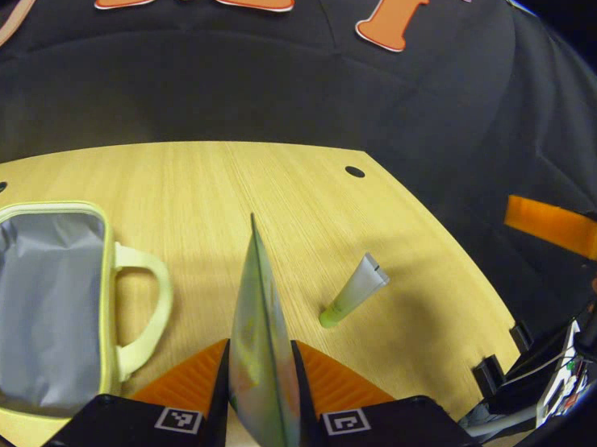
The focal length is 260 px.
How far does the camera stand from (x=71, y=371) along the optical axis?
13.9 cm

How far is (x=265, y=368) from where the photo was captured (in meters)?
0.088

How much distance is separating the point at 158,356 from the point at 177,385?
6.84 inches

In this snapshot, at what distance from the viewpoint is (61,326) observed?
0.556 ft

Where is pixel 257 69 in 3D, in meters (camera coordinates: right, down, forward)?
(-0.071, -0.369, 0.448)

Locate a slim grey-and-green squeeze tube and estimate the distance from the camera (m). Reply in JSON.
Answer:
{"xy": [353, 292], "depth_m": 0.245}

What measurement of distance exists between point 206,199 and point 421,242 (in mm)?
432

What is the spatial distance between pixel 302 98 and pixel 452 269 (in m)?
0.539

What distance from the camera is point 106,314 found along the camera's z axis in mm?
164

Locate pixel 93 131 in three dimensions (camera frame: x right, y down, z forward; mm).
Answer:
(-440, -242, 401)

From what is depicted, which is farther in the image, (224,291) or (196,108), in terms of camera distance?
(196,108)

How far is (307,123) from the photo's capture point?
23.82 inches

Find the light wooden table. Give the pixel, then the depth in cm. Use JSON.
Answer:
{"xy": [247, 182], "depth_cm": 47.8}

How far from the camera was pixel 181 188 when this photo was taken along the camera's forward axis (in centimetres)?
41.3

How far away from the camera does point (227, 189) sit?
445 millimetres

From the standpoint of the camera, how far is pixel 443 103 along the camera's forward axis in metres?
0.649

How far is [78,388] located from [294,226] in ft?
1.304

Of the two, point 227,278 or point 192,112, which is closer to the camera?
point 227,278

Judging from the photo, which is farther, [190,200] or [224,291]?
[190,200]
